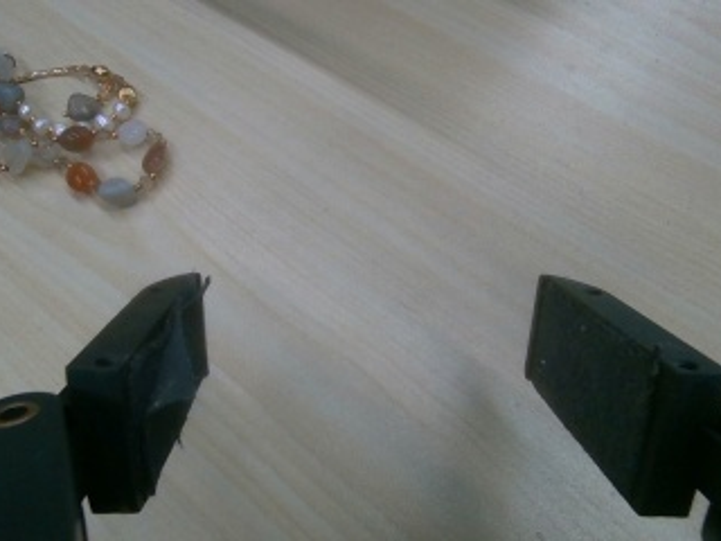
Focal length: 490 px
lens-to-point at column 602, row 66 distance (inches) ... 6.8
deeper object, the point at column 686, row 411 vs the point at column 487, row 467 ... point at column 487, row 467
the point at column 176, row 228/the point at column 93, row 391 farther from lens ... point at column 176, row 228
